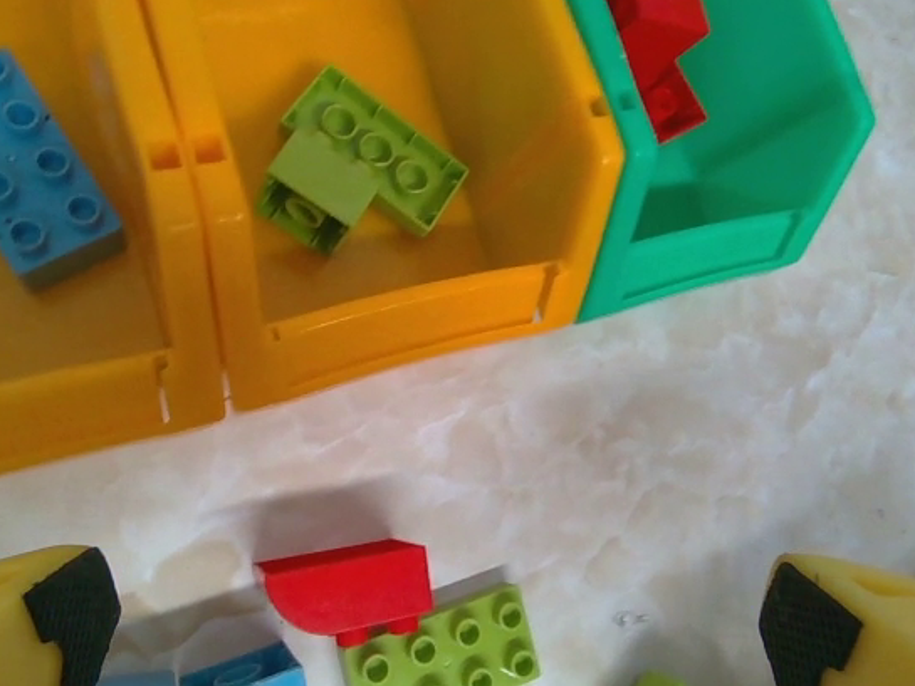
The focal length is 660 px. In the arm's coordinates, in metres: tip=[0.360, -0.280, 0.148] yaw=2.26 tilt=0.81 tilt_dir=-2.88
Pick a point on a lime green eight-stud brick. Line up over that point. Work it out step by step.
Lime green eight-stud brick: at (442, 665)
Spot straight below the gripper: (272, 548)
Offset right in the image: about 0.055 m
Offset up in the image: about -0.037 m
Image right, in the arm's axes = (cos(yaw), sin(yaw)) = (cos(2.26), sin(2.26)) = (-0.636, 0.772)
Image up, in the arm's axes = (-sin(yaw), cos(yaw)) = (-0.772, -0.636)
Move = offset right * image right + offset up * image up = 0.055 * (-0.636, 0.772) + (-0.037) * (-0.772, -0.636) = (-0.006, 0.066) m
Goal = tip + move = (0.360, -0.280) + (-0.006, 0.066) = (0.354, -0.214) m
Length of the move = sqrt((-0.006)^2 + 0.066^2) = 0.066 m
Lined up to begin with (within 0.02 m)? 0.066 >= 0.02, so no
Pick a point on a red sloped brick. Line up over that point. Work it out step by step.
Red sloped brick: at (350, 586)
Spot straight below the gripper: (272, 548)
Offset right in the image: about 0.017 m
Offset up in the image: about -0.009 m
Image right, in the arm's axes = (cos(yaw), sin(yaw)) = (cos(2.26), sin(2.26)) = (-0.636, 0.772)
Image up, in the arm's axes = (-sin(yaw), cos(yaw)) = (-0.772, -0.636)
Move = offset right * image right + offset up * image up = 0.017 * (-0.636, 0.772) + (-0.009) * (-0.772, -0.636) = (-0.004, 0.019) m
Goal = tip + move = (0.360, -0.280) + (-0.004, 0.019) = (0.356, -0.261) m
Length of the move = sqrt((-0.004)^2 + 0.019^2) = 0.019 m
Lined up to begin with (within 0.02 m)? 0.019 < 0.02, so yes
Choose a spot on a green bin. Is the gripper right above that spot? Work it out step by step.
Green bin: at (711, 244)
Spot straight below the gripper: (272, 548)
Offset right in the image: about 0.148 m
Offset up in the image: about 0.111 m
Image right, in the arm's axes = (cos(yaw), sin(yaw)) = (cos(2.26), sin(2.26)) = (-0.636, 0.772)
Image up, in the arm's axes = (-sin(yaw), cos(yaw)) = (-0.772, -0.636)
Move = offset right * image right + offset up * image up = 0.148 * (-0.636, 0.772) + 0.111 * (-0.772, -0.636) = (-0.180, 0.044) m
Goal = tip + move = (0.360, -0.280) + (-0.180, 0.044) = (0.180, -0.236) m
Length of the move = sqrt((-0.180)^2 + 0.044^2) = 0.185 m
Lined up (within 0.02 m)? 0.185 >= 0.02, so no
